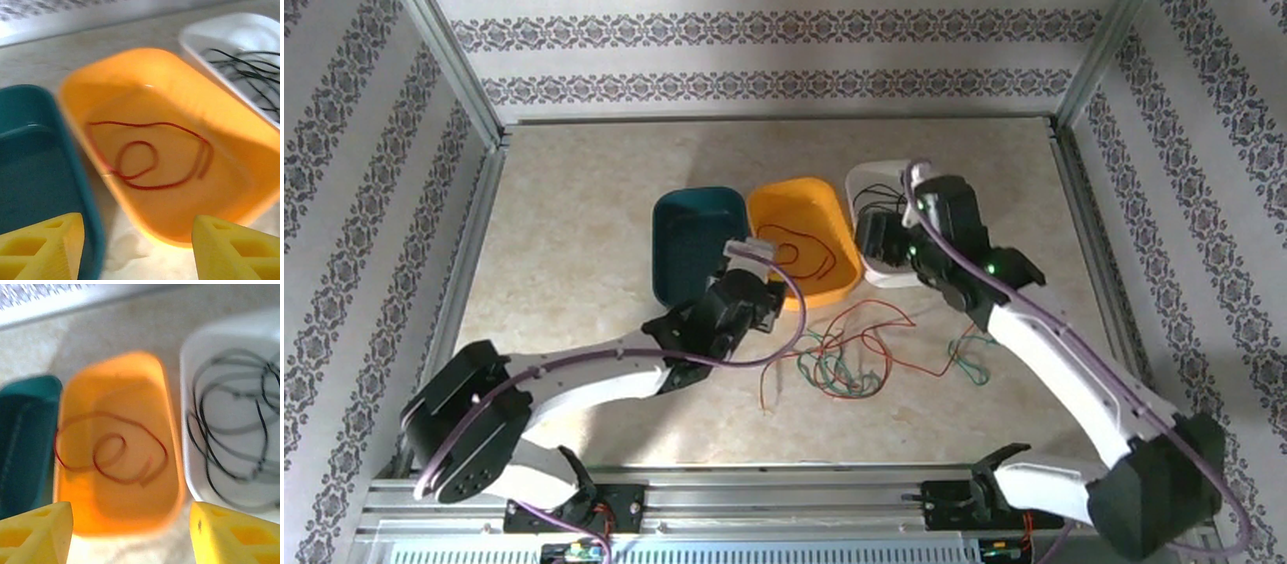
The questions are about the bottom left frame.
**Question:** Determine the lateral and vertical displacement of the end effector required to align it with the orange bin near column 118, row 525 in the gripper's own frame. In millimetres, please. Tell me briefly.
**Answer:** Shift it 15mm to the left and 179mm down.

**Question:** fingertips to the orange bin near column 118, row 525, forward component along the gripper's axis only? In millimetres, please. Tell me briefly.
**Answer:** The orange bin near column 118, row 525 is 148mm ahead.

